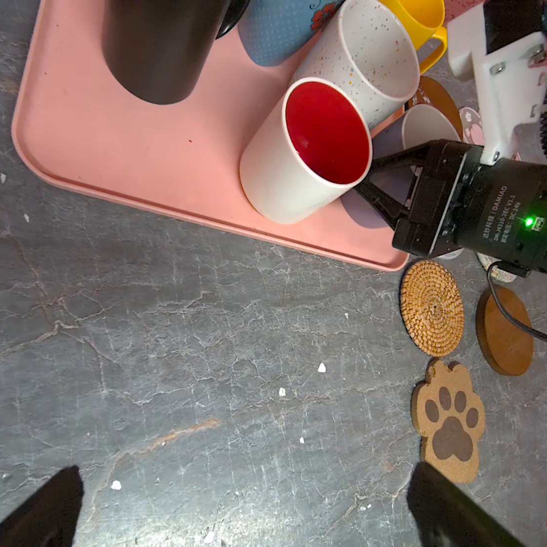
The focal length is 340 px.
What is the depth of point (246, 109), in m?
0.324
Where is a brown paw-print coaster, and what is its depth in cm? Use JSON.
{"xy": [448, 412], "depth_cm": 37.5}
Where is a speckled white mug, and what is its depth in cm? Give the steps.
Position in the image: (385, 79)
Edge pixels: (323, 32), (413, 94)
Size in the image = sqrt((413 - 323)^2 + (94 - 32)^2) = 109 px
Physical size ≈ 9.2 cm
Depth = focal length * physical size / size in the image = 340 * 9.2 / 109 = 28.7 cm
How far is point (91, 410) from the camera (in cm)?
22.9
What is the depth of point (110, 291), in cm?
24.7
